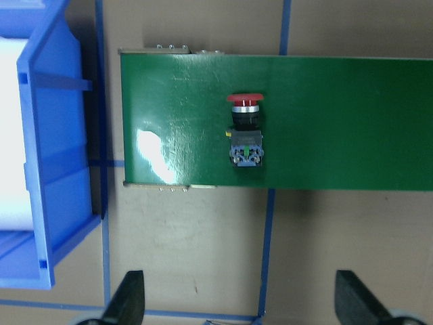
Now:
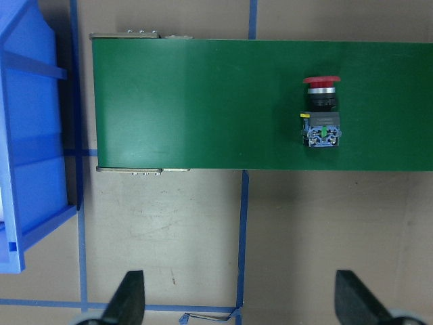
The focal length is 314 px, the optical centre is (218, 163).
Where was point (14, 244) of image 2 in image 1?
[45, 262]
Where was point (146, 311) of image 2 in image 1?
[168, 317]
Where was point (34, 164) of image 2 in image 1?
[62, 179]
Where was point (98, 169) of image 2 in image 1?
[125, 185]
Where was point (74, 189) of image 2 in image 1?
[99, 199]
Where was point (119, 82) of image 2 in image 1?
[147, 98]
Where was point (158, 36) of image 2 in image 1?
[189, 51]
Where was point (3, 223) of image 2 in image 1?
[30, 232]
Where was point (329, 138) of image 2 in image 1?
moved
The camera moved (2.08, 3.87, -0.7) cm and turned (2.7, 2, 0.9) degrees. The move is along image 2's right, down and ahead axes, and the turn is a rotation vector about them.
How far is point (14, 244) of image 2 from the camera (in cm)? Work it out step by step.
In image 1: (45, 262)
Lens distortion: small
With the camera's turn undone = (45, 262) rotated by (-2.7, -2, -0.9) degrees = (29, 284)
Parallax in y = 284 - 244 = 40 px
Pixels from centre = 284 - 163 = 121 px
Depth = (focal length * move down - pixels from centre * move ahead) / parallax = (314 * 3.87 - 121 * (-0.7)) / 40 = (1215.18 - (-84.7)) / 40 = 1299.88 / 40 = 32.5 cm
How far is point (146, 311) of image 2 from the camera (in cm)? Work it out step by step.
In image 1: (168, 317)
Lens distortion: small
With the camera's turn undone = (168, 317) rotated by (-2.7, -2, -0.9) degrees = (158, 338)
Parallax in y = 338 - 311 = 27 px
Pixels from centre = 338 - 163 = 175 px
Depth = (focal length * move down - pixels from centre * move ahead) / parallax = (314 * 3.87 - 175 * (-0.7)) / 27 = (1215.18 - (-122.5)) / 27 = 1337.68 / 27 = 49.5 cm
